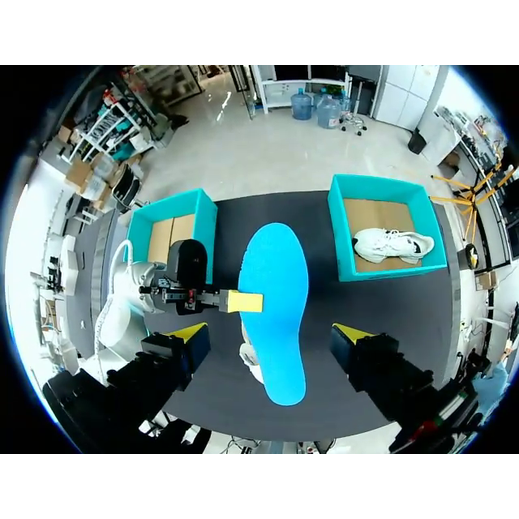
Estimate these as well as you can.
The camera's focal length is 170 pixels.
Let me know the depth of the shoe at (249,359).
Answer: 36.3 centimetres
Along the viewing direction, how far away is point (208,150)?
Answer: 173.9 centimetres
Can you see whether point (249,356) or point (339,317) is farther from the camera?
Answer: point (339,317)
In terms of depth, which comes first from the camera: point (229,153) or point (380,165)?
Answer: point (380,165)
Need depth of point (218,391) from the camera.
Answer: 47.9 centimetres
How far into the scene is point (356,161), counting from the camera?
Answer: 143.0 centimetres
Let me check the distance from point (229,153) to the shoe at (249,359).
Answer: 208.2 centimetres
